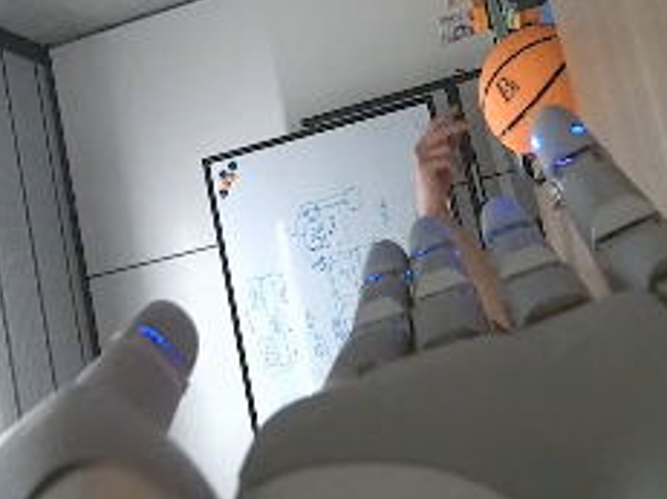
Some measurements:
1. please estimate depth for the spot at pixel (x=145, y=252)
About 2.393 meters.
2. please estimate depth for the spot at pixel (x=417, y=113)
About 1.956 meters.
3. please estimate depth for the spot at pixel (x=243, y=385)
About 2.315 meters.
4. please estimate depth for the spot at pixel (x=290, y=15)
About 2.288 meters.
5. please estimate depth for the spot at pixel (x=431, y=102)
About 1.942 meters.
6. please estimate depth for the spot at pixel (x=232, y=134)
About 2.332 meters.
